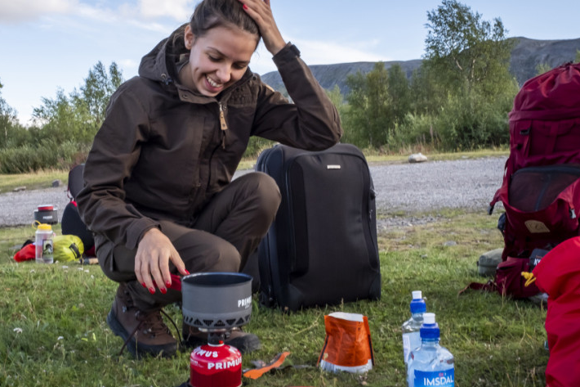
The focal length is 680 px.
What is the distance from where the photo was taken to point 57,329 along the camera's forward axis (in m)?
3.44

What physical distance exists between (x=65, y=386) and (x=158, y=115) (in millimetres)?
1209

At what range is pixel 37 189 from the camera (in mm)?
16725

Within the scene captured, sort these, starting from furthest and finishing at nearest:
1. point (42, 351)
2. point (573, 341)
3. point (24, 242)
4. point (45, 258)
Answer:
1. point (24, 242)
2. point (45, 258)
3. point (42, 351)
4. point (573, 341)

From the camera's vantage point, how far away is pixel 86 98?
157 feet

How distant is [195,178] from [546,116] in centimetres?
213

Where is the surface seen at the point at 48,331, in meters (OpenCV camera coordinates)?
(-1.21, 0.69, 3.35)

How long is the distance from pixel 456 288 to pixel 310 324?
115 cm

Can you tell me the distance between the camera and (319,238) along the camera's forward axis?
3.86 meters

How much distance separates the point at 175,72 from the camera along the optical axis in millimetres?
3053

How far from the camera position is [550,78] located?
4183 mm

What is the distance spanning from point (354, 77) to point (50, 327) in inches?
2000

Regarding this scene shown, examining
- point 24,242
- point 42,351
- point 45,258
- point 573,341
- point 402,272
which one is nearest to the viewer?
point 573,341

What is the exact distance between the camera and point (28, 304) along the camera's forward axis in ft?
13.1

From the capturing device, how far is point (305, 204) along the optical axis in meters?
3.85

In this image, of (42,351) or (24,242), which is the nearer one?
(42,351)

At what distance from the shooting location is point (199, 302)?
2.31m

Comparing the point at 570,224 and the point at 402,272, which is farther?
the point at 402,272

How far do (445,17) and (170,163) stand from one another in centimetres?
4500

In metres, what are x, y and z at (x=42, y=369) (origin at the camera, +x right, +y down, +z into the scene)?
(-1.04, 0.73, 2.79)

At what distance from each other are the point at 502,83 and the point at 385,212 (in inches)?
1517

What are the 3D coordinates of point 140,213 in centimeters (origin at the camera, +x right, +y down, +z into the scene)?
(-66, 9, 296)

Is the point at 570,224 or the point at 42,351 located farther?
the point at 570,224
